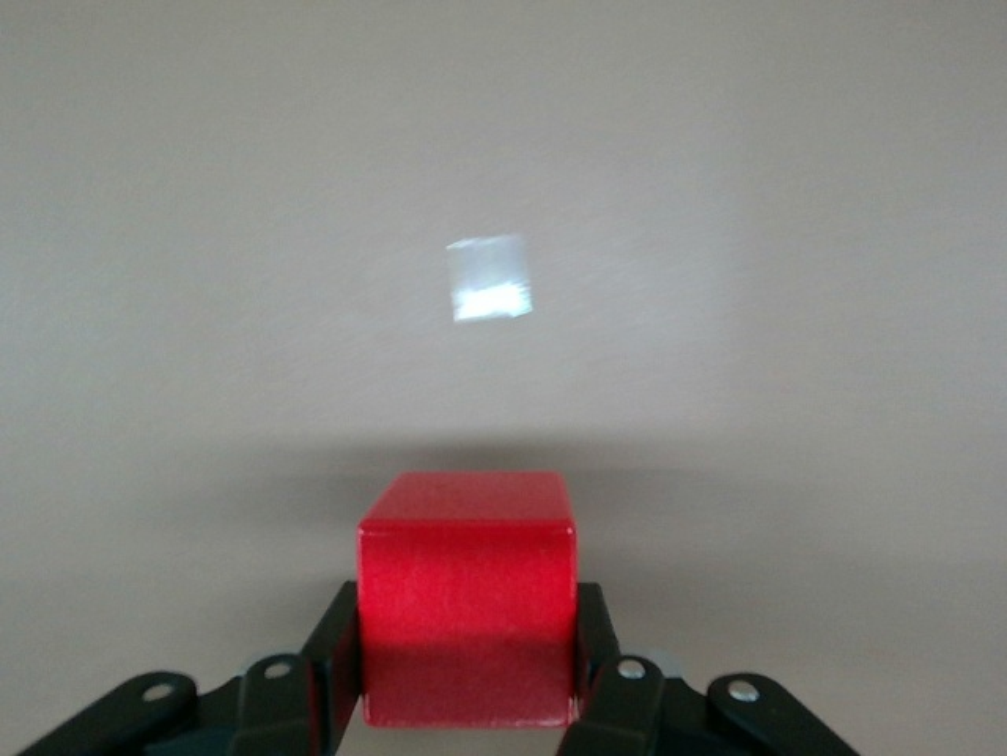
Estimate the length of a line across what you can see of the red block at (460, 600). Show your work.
True size ≈ 4.9 cm
Edge pixels: (359, 600), (575, 600)
Apparent size = 575 - 359 = 216 px
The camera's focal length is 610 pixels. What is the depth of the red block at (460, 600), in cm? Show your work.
Depth = focal length · true size / apparent size = 610 · 4.9 / 216 = 13.8 cm
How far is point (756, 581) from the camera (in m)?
0.23
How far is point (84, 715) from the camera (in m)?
0.10
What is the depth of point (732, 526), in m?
0.23
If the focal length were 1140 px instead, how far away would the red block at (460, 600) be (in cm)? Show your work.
Depth = focal length · true size / apparent size = 1140 · 4.9 / 216 = 25.9 cm
